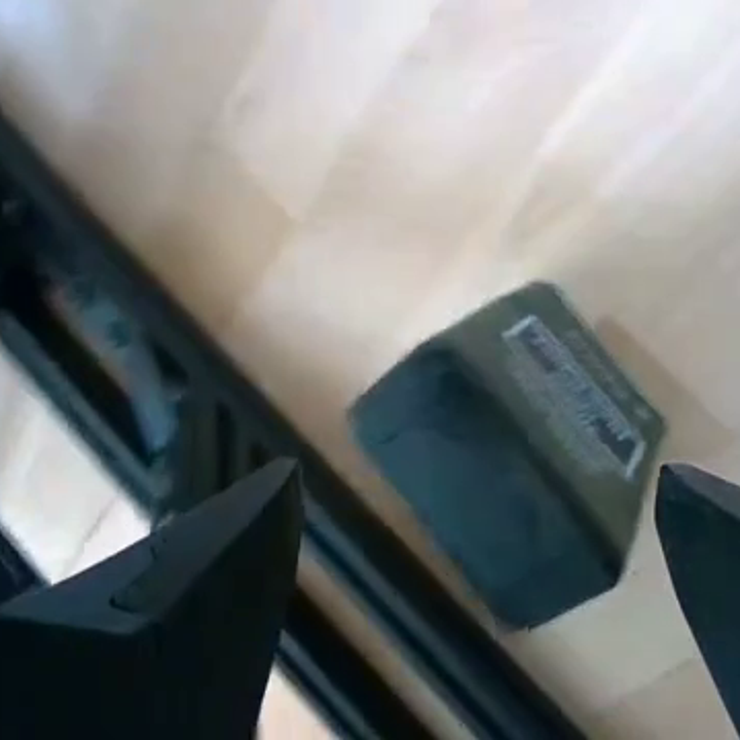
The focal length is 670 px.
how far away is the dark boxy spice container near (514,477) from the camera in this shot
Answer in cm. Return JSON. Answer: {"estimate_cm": 12.2}
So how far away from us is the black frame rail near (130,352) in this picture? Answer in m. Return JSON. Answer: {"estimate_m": 0.237}
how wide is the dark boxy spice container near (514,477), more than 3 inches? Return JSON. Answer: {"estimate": false}
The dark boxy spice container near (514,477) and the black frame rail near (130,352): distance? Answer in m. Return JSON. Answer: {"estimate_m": 0.167}
